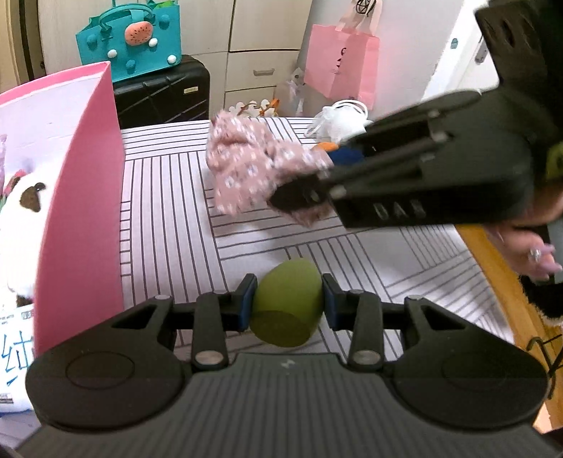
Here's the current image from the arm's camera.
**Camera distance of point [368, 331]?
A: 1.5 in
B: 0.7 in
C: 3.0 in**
C

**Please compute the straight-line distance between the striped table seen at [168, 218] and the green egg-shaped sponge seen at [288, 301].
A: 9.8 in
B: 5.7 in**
B

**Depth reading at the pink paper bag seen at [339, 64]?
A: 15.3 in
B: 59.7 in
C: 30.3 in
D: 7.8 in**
C

